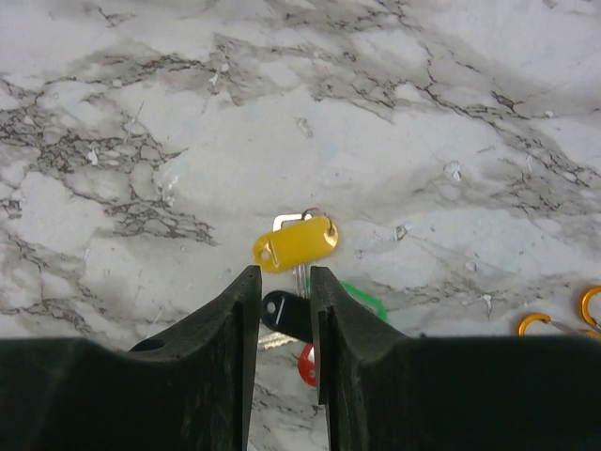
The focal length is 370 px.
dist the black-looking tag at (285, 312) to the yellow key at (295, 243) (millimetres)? Roughly 37 millimetres.
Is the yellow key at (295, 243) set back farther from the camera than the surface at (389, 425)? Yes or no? Yes
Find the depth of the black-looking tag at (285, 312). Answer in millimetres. That's 199 millimetres.
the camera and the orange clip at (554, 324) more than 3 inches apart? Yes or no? Yes
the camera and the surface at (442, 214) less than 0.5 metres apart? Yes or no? Yes
